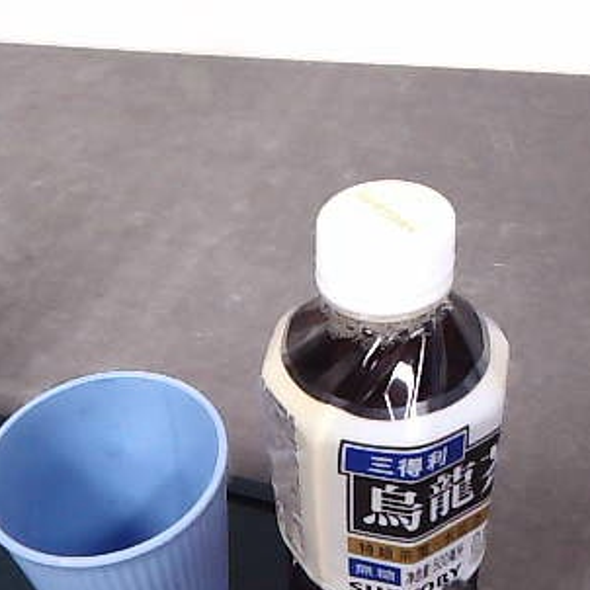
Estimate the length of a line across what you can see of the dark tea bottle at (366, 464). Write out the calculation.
Actual size ≈ 5.6 cm
Opposite edges: (271, 452), (492, 480)
Size in pixels = √((492 − 271)² + (480 − 452)²) = 223 px
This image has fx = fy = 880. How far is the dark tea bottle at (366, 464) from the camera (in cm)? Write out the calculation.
Distance from the camera = focal length × actual size ÷ size in pixels = 880 × 5.6 ÷ 223 = 22.1 cm
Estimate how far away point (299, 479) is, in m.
0.226
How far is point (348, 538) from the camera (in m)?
0.229
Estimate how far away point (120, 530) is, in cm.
35.5
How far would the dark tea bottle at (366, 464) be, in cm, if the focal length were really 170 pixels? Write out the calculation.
Distance from the camera = focal length × actual size ÷ size in pixels = 170 × 5.6 ÷ 223 = 4.3 cm
